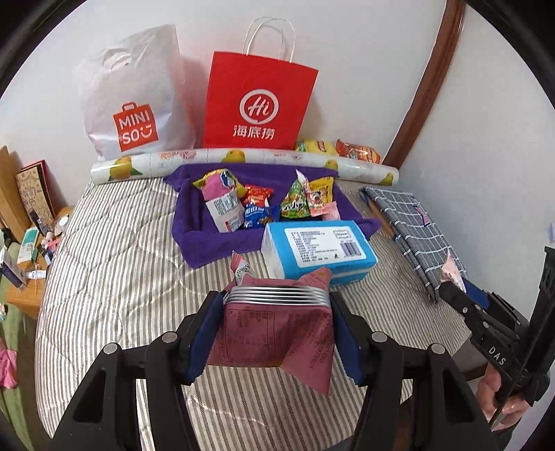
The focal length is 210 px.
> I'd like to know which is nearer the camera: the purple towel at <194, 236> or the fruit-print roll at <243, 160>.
the purple towel
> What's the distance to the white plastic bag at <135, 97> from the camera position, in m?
0.269 metres
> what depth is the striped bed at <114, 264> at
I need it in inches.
9.9 inches
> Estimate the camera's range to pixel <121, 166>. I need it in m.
0.337 metres
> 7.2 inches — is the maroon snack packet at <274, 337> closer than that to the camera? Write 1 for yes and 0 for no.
1
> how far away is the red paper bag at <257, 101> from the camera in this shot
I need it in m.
0.384 metres
